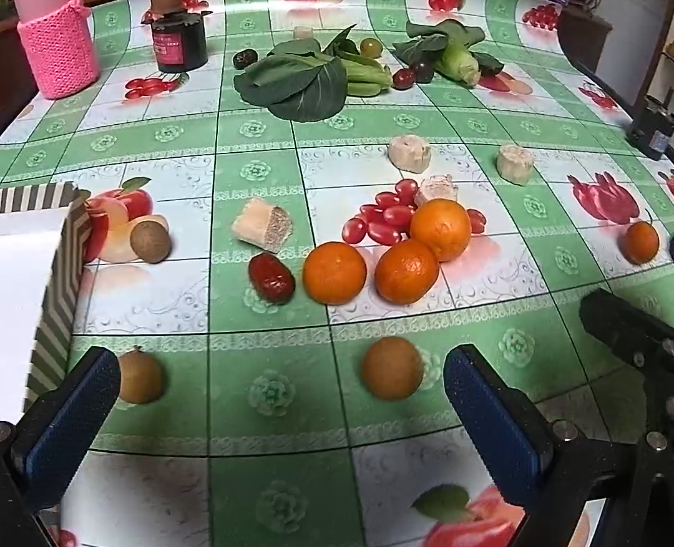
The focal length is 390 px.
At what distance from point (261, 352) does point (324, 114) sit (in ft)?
0.67

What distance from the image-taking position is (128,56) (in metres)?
0.37

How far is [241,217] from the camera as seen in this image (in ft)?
0.62

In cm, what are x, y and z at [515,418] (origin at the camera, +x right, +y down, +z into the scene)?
(4.3, 3.4, 7.9)

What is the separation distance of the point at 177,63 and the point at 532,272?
371 millimetres

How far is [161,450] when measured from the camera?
138 millimetres

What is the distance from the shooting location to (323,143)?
27.0cm

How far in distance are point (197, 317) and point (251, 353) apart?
33mm

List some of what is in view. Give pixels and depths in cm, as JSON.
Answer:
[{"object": "dark jar", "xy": [180, 43], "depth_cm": 31.0}, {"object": "tablecloth", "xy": [257, 128], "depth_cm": 27.6}, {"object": "brown round fruit", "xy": [392, 368], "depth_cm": 15.4}, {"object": "red date", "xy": [271, 279], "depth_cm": 18.0}, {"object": "striped box", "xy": [63, 265], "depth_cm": 15.9}]

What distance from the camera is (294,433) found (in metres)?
0.15

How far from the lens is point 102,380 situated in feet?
0.30

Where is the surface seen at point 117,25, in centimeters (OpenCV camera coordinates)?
(-29.1, -33.7, 38.2)

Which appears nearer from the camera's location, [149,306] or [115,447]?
[115,447]

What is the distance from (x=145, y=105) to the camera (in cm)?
29.2

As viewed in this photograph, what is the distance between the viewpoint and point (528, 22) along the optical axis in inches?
18.50

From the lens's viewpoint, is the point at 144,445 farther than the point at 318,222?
No

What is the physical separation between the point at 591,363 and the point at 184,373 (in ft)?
0.71

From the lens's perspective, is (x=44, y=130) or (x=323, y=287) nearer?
(x=323, y=287)
